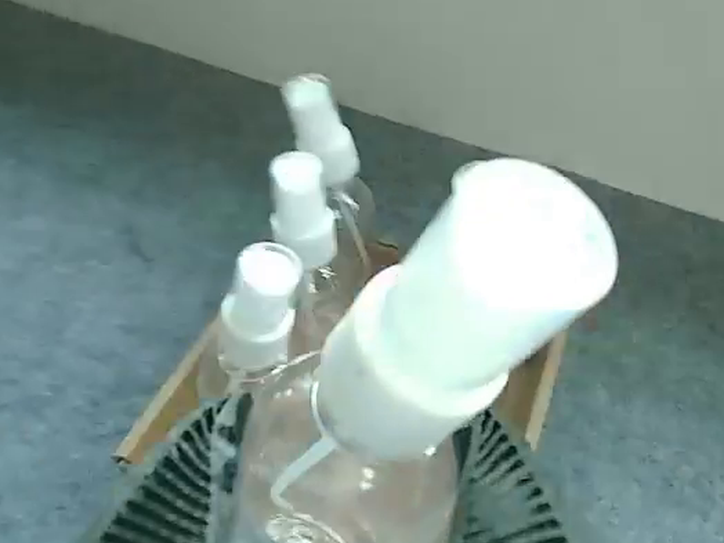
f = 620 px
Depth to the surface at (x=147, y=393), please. 0.311 meters
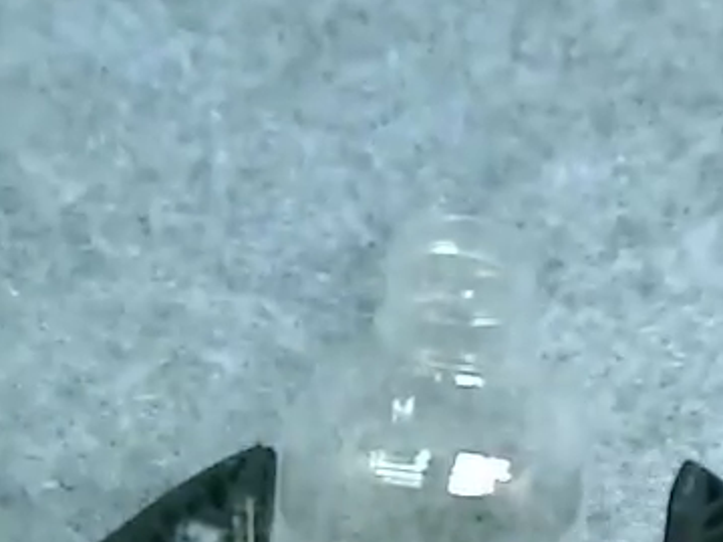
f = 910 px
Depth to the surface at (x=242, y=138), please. 0.125 meters
